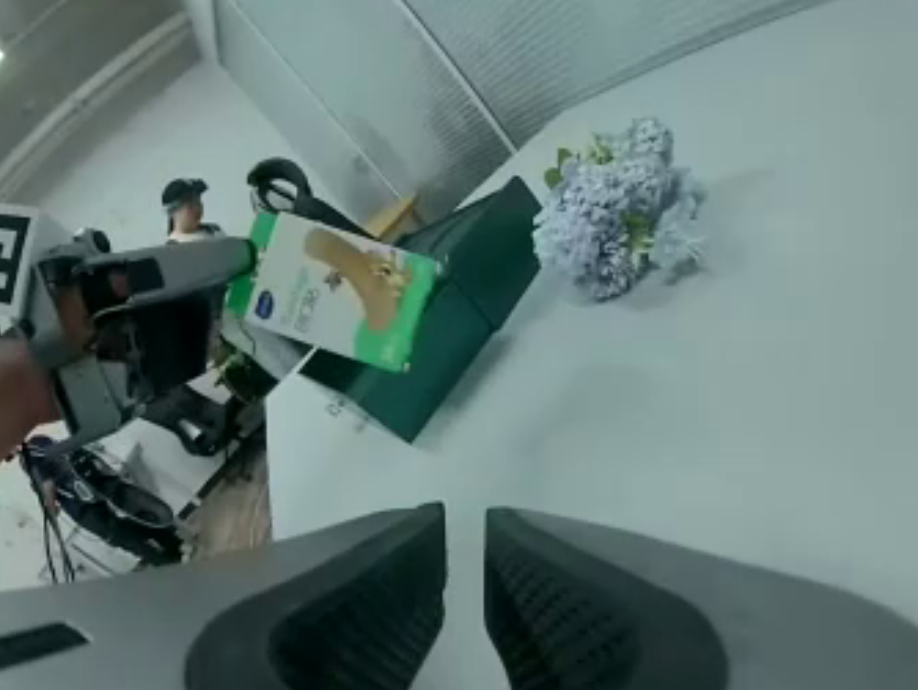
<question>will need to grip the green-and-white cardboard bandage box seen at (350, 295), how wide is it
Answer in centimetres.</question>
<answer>Around 7.1 centimetres, I'd say.</answer>
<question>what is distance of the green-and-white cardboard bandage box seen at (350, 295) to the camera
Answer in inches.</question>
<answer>Roughly 9.9 inches.</answer>
